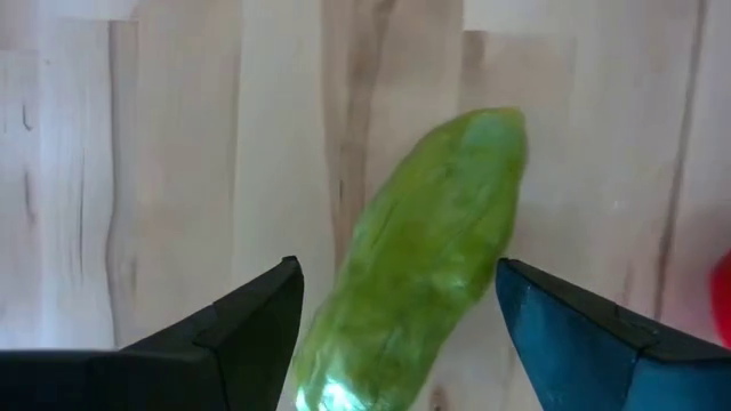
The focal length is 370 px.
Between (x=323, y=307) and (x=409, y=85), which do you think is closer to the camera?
(x=323, y=307)

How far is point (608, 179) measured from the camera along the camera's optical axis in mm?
139

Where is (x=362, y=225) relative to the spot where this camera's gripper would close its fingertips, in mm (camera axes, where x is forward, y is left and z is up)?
(16, 12, 14)

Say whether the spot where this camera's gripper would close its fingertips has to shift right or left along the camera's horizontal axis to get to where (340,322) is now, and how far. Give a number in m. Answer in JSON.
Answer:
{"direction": "left", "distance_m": 0.019}

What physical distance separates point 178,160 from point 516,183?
0.131m

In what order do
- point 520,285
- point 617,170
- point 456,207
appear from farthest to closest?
point 617,170, point 456,207, point 520,285

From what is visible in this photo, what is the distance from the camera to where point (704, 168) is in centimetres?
13.7

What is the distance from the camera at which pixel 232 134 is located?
0.148 meters

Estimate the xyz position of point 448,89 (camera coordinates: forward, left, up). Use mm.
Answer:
(141, -30, 46)

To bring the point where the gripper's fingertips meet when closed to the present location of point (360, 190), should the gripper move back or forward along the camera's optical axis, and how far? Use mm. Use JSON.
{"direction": "forward", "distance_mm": 37}

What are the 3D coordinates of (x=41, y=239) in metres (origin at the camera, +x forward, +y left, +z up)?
(0.158, 0.142, -0.013)

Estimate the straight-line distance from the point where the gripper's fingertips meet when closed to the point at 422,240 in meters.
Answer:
0.013

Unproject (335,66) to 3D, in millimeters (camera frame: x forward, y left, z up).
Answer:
(143, 13, 55)

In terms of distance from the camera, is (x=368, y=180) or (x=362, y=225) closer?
(x=362, y=225)

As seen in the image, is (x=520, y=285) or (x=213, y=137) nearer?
(x=520, y=285)

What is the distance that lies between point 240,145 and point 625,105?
0.487 ft

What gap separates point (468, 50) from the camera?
13.9 cm

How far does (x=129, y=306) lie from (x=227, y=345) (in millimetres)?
126

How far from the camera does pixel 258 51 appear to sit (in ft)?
0.475

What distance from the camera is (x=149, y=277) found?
0.156 m

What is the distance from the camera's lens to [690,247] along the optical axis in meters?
0.139

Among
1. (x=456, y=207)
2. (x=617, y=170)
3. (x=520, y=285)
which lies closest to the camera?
(x=520, y=285)

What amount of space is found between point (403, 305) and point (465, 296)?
0.80 inches

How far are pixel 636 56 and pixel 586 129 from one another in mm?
31

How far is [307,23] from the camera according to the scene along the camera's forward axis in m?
0.142

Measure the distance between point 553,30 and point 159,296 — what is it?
19.0 centimetres

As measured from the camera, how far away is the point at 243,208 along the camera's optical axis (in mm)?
151
